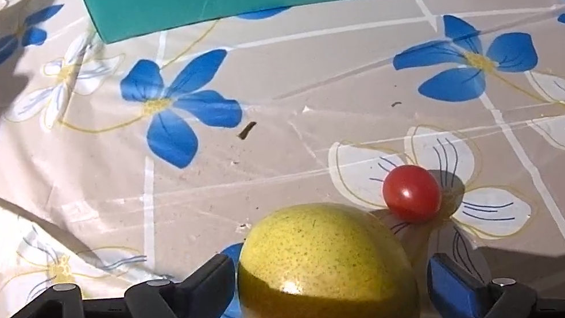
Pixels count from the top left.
If you swept your gaze across the photo from one side edge to the other, which edge, left or right, should you start from to reach the small red tomato located at <412, 194> as early as possible?
(A) left (B) right
=> B
Is it false that the small red tomato located at <412, 194> is closer to the camera than the yellow speckled pear?
(A) no (B) yes
=> B
With a depth crop keeping only points farther than some threshold, which of the small red tomato located at <412, 194> or the yellow speckled pear could be kept while the other is removed?
(A) the yellow speckled pear (B) the small red tomato
=> B
